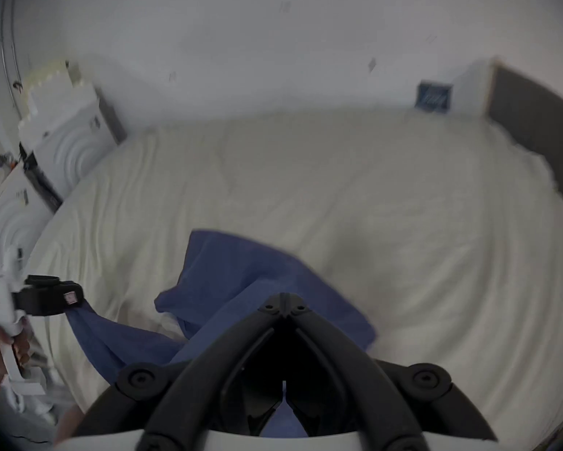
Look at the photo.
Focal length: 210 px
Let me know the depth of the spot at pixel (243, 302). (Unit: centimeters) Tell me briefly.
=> It's about 25.6 cm away.
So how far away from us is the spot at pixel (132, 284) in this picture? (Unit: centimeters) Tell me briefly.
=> I'd say 31.9 cm.
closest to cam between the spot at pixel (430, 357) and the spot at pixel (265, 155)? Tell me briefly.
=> That would be the spot at pixel (430, 357).
